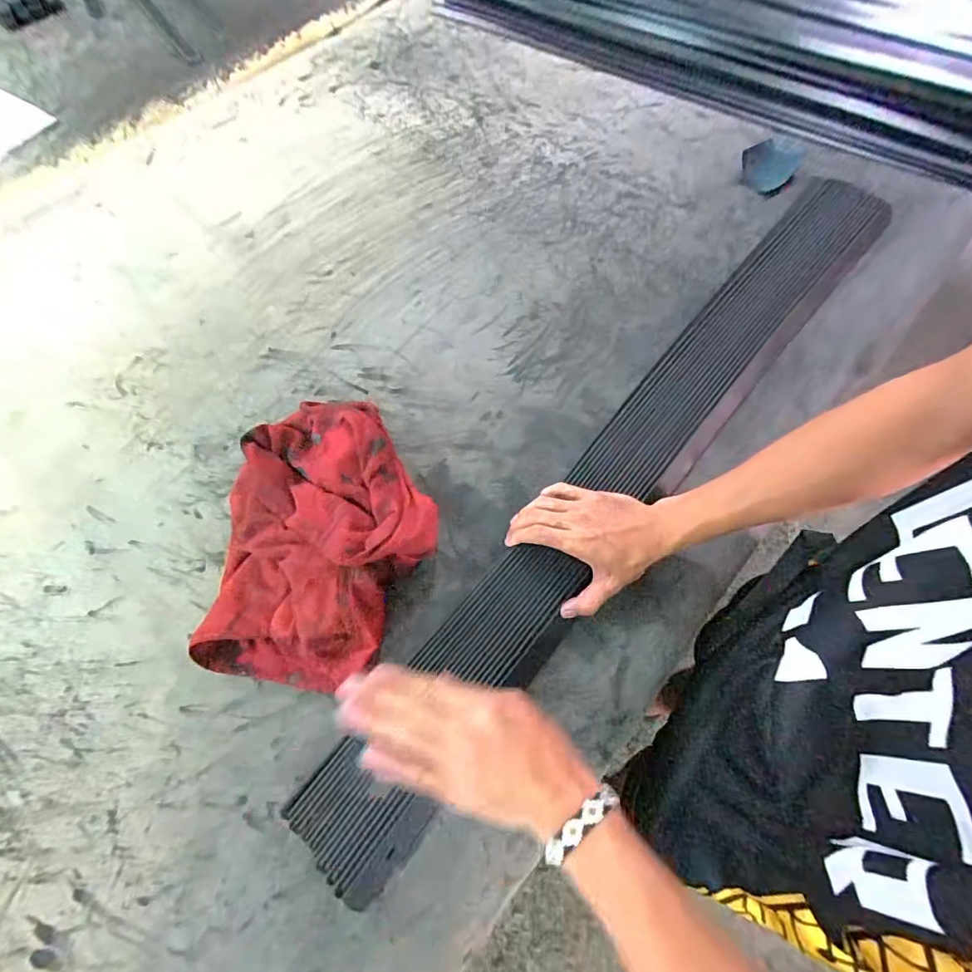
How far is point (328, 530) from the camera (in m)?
0.472
